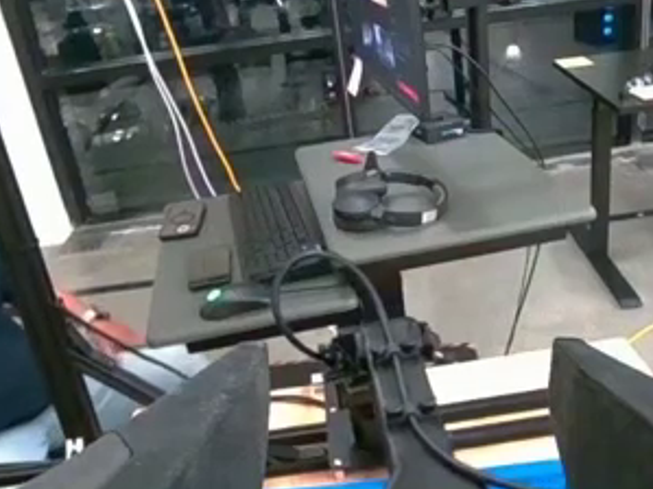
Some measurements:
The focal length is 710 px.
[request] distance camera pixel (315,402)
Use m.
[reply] 1.055
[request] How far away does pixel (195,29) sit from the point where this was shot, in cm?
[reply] 377.1
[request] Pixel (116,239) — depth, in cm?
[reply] 384.8
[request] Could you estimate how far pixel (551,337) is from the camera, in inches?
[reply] 102.1
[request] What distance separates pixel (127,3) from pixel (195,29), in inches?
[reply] 14.1
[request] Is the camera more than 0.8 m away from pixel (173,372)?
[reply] Yes
